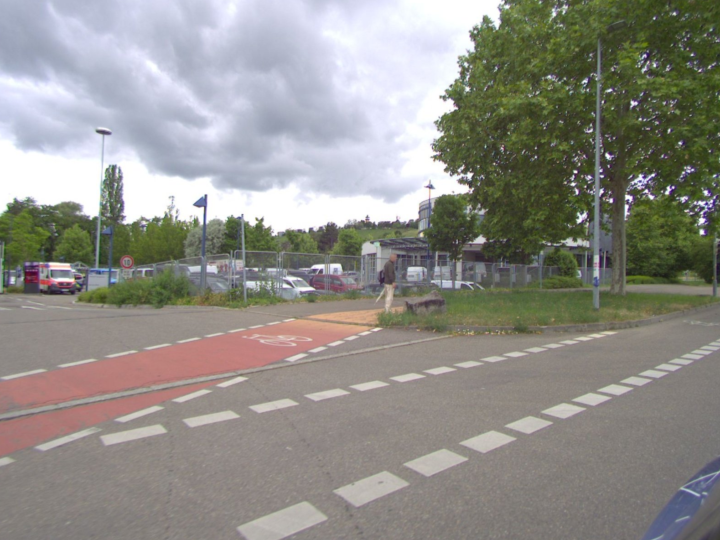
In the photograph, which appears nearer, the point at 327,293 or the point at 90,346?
the point at 90,346

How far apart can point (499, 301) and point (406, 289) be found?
5.76 m

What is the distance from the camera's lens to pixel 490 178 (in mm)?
18959

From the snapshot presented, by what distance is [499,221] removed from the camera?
21769mm

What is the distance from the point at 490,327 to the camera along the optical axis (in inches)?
419

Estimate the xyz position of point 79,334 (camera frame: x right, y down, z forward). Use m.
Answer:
(-5.35, 1.19, 8.32)

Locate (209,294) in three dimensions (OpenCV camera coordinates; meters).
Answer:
(-5.18, 0.83, 15.28)

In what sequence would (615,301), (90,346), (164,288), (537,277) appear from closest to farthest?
(90,346) < (615,301) < (164,288) < (537,277)

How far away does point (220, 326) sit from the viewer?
31.5 ft

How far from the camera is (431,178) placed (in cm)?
4242

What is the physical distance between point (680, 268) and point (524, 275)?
49716 millimetres

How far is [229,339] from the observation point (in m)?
8.27

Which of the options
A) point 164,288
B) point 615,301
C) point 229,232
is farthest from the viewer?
point 229,232

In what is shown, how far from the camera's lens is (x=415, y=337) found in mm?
9538

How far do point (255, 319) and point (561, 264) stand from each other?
1243 inches

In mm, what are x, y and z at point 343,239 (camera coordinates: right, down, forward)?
(-1814, -3110, 48460)

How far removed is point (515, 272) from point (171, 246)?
181 feet

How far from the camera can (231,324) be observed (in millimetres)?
10140

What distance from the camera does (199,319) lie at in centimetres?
1078

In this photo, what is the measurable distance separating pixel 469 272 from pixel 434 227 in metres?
14.2

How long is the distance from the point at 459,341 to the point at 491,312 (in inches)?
105

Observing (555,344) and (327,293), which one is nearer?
(555,344)

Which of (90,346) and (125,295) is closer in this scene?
(90,346)
